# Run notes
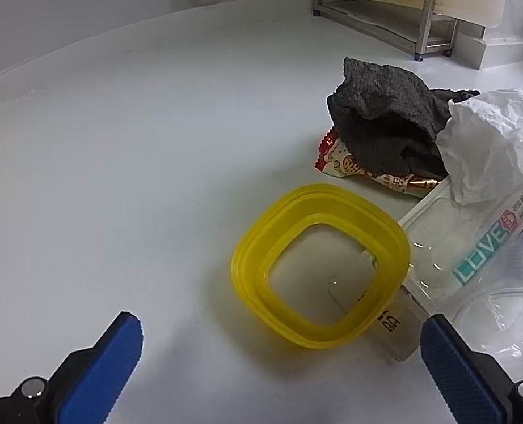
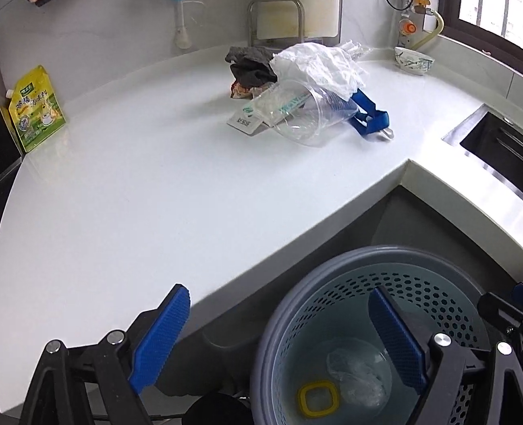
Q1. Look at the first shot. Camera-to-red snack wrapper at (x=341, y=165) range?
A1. 21.2 centimetres

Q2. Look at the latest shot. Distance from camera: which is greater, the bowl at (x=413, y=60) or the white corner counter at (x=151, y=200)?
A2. the bowl

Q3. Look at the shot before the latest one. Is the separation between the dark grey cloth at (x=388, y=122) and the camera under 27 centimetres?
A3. yes

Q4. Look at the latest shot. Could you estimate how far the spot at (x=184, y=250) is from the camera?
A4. 16.5 centimetres

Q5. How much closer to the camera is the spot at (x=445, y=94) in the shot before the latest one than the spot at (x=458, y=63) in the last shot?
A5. 25.7 centimetres

